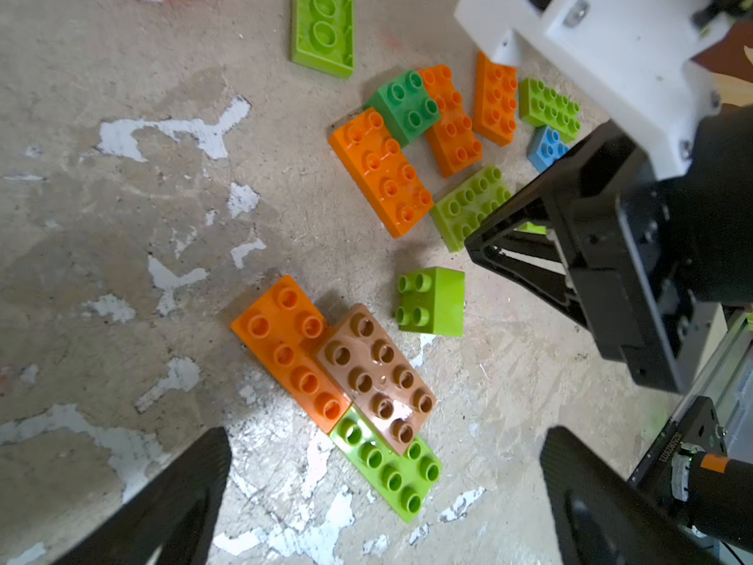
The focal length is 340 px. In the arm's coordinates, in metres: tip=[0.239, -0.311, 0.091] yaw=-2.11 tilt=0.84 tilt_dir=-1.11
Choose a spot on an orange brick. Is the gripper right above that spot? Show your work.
Orange brick: at (286, 344)
Spot straight below the gripper: (311, 403)
Error right in the picture: about -0.014 m
Error up in the picture: about 0.024 m
Picture right, in the arm's axes = (cos(yaw), sin(yaw)) = (cos(-2.11), sin(-2.11)) = (-0.513, -0.858)
Picture up, in the arm's axes = (-sin(yaw), cos(yaw)) = (0.858, -0.513)
Move = error right * picture right + error up * picture up = -0.014 * (-0.513, -0.858) + 0.024 * (0.858, -0.513) = (0.028, 0.000) m
New position = tip + move = (0.239, -0.311) + (0.028, 0.000) = (0.267, -0.311) m
Distance to move = sqrt(0.028^2 + 0.000^2) = 0.028 m
Lined up (within 0.02 m)? 0.028 >= 0.02, so no
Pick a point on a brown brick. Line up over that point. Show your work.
Brown brick: at (375, 377)
Spot straight below the gripper: (311, 403)
Error right in the picture: about 0.027 m
Error up in the picture: about 0.009 m
Picture right, in the arm's axes = (cos(yaw), sin(yaw)) = (cos(-2.11), sin(-2.11)) = (-0.513, -0.858)
Picture up, in the arm's axes = (-sin(yaw), cos(yaw)) = (0.858, -0.513)
Move = error right * picture right + error up * picture up = 0.027 * (-0.513, -0.858) + 0.009 * (0.858, -0.513) = (-0.006, -0.028) m
New position = tip + move = (0.239, -0.311) + (-0.006, -0.028) = (0.233, -0.339) m
Distance to move = sqrt((-0.006)^2 + (-0.028)^2) = 0.029 m
Lined up before moving (within 0.02 m)? 0.029 >= 0.02, so no
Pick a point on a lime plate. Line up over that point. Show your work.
Lime plate: at (390, 469)
Spot straight below the gripper: (311, 403)
Error right in the picture: about 0.041 m
Error up in the picture: about -0.034 m
Picture right, in the arm's axes = (cos(yaw), sin(yaw)) = (cos(-2.11), sin(-2.11)) = (-0.513, -0.858)
Picture up, in the arm's axes = (-sin(yaw), cos(yaw)) = (0.858, -0.513)
Move = error right * picture right + error up * picture up = 0.041 * (-0.513, -0.858) + (-0.034) * (0.858, -0.513) = (-0.050, -0.018) m
New position = tip + move = (0.239, -0.311) + (-0.050, -0.018) = (0.189, -0.329) m
Distance to move = sqrt((-0.050)^2 + (-0.018)^2) = 0.053 m
Lined up before moving (within 0.02 m)? 0.053 >= 0.02, so no
